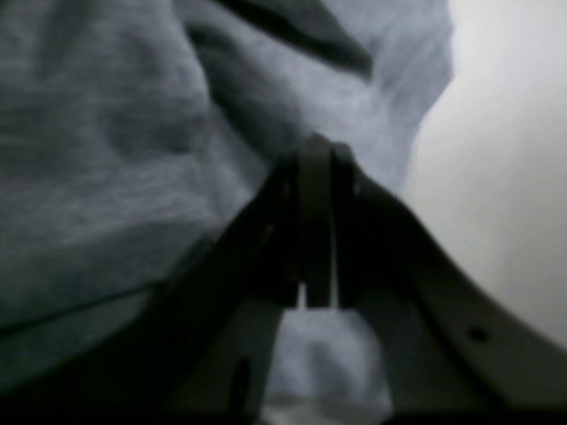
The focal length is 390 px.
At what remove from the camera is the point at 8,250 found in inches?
4.74

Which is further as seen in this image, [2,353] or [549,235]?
[549,235]

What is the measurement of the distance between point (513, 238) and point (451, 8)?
5.57 inches

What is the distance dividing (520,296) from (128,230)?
0.756 ft

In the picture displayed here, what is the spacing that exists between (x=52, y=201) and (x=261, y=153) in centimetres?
6.6

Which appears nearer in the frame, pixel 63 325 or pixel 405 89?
pixel 63 325

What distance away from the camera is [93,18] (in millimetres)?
117

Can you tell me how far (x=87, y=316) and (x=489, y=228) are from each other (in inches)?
8.02

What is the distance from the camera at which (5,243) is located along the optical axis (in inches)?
4.73

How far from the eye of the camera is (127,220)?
0.124m

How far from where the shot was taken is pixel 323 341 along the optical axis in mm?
162

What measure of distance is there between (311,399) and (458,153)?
0.146 meters

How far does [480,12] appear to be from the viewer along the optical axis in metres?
0.215

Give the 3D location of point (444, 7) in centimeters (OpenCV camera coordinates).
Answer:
(8.6, -11.1, 19.5)

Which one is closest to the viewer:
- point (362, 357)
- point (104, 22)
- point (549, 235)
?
point (104, 22)

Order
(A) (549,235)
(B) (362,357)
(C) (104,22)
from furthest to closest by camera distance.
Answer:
(A) (549,235) > (B) (362,357) > (C) (104,22)

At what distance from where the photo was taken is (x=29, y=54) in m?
0.121

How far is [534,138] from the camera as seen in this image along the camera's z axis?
237 mm

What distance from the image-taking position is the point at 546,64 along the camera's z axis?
24.5 centimetres

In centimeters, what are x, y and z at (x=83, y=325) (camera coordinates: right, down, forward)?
(-5.9, 3.4, 12.4)

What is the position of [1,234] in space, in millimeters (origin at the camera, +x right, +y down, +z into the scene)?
(-80, 6, 120)

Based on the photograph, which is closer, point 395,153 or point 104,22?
point 104,22

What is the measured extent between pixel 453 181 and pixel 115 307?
17.0cm
